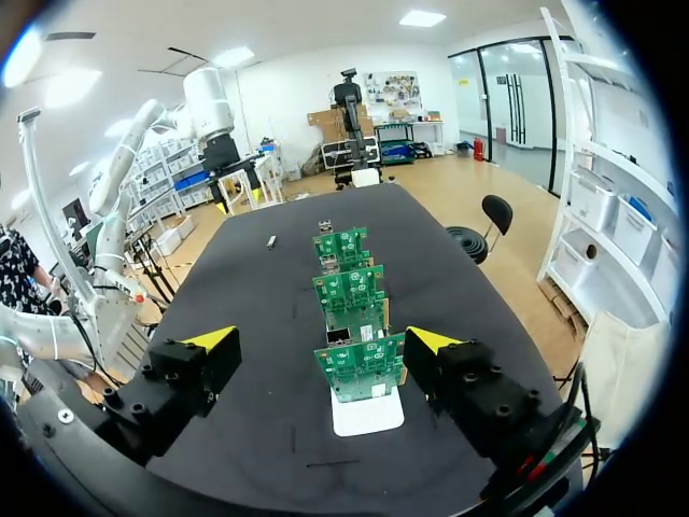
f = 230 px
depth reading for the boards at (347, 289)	0.21 m
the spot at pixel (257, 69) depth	2.88 m
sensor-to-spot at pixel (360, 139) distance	2.28 m
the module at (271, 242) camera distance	0.58 m
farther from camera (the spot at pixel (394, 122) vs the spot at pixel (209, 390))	The spot at pixel (394, 122)
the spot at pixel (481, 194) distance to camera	2.17 m
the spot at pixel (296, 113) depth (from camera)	3.40 m
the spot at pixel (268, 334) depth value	0.34 m
